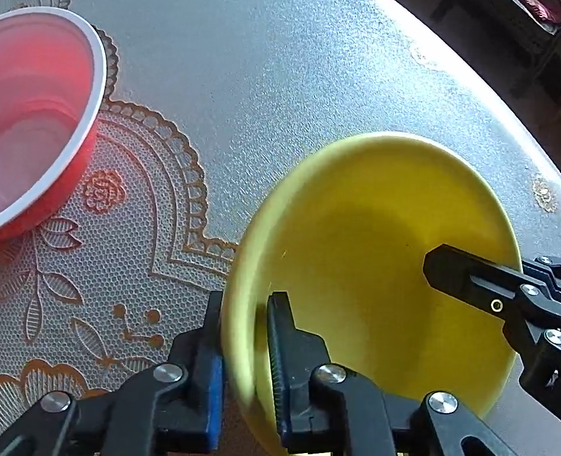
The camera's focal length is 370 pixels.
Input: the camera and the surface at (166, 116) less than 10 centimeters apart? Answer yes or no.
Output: No
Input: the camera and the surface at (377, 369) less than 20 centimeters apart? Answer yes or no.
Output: Yes
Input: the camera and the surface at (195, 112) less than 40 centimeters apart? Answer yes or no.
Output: Yes
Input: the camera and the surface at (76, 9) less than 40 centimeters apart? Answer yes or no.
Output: Yes
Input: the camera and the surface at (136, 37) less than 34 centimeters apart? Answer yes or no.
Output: Yes
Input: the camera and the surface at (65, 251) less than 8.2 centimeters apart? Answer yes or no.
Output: No
